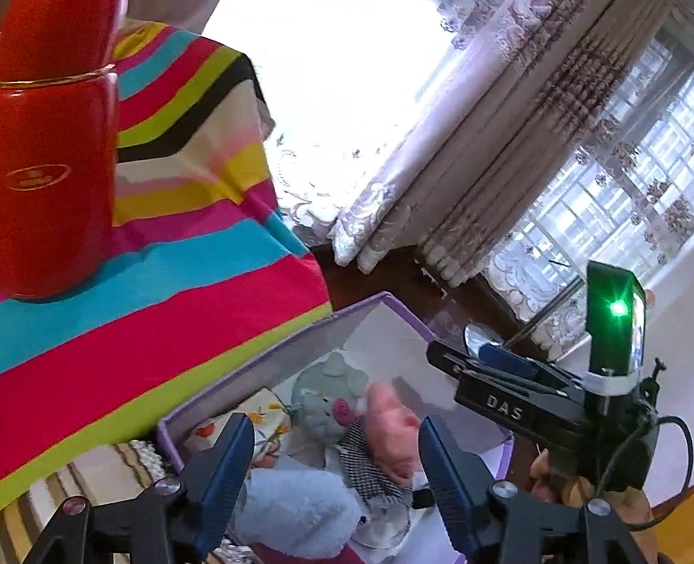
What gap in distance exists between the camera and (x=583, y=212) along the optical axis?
1.40 m

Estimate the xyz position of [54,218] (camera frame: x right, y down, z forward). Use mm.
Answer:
(-187, -49, 161)

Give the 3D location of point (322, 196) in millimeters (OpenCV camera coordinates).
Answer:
(-92, -329, 1291)

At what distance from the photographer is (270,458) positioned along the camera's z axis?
28.2cm

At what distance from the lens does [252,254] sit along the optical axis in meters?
0.34

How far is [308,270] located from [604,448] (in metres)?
0.31

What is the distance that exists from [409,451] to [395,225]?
1003 mm

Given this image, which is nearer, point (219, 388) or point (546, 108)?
point (219, 388)

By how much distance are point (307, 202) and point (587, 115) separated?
1258 mm

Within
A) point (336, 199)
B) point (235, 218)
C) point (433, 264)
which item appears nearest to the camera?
point (235, 218)

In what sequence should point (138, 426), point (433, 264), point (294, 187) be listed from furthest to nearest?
point (433, 264), point (294, 187), point (138, 426)

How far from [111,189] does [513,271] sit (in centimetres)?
194.1

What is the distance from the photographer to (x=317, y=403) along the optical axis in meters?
0.35

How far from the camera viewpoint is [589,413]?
0.437 feet

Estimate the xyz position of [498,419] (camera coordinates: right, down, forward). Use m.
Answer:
(0.081, 0.070, 0.158)

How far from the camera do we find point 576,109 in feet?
3.62

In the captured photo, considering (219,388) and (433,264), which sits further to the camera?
(433,264)

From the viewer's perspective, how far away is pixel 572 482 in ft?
0.45

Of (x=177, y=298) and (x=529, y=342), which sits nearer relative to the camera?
(x=177, y=298)

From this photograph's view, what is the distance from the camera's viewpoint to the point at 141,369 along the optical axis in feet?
0.68

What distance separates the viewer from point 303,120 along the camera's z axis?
0.91 m

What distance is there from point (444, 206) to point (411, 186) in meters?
0.47

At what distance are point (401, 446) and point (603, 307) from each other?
24.3 cm
